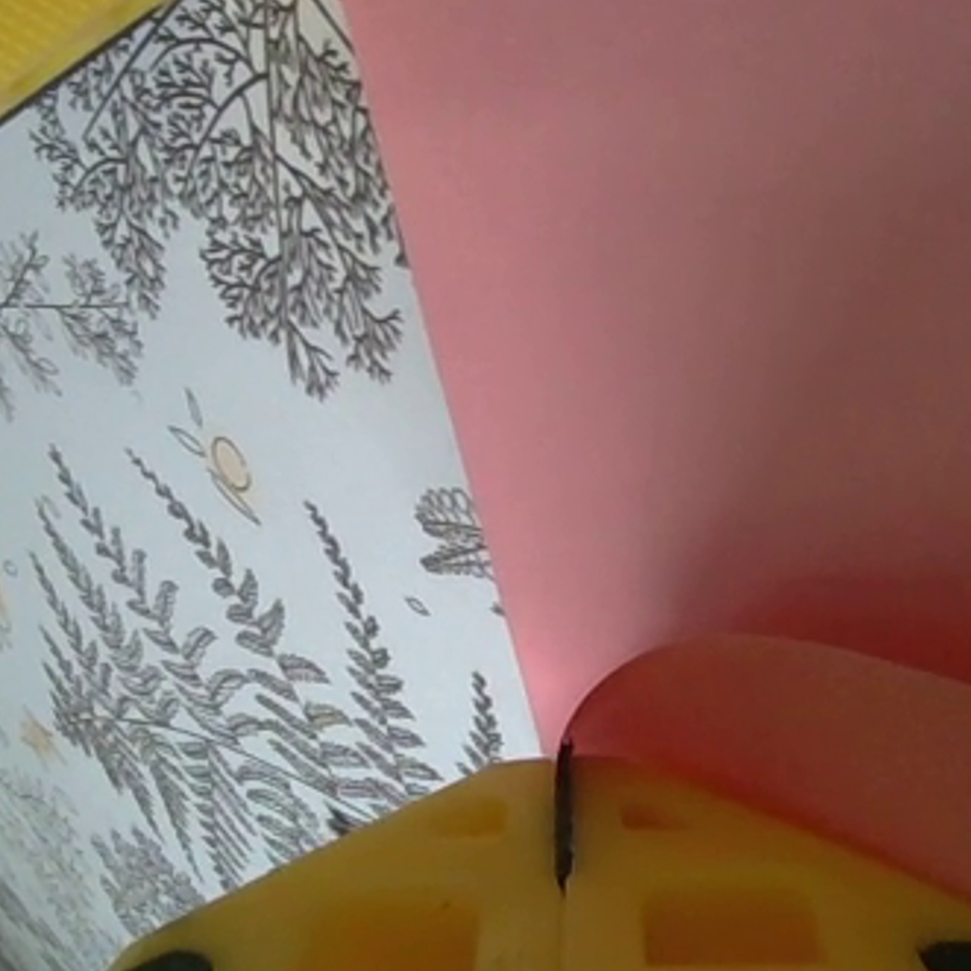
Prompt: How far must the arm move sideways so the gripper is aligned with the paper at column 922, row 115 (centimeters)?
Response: 2.0 cm right.

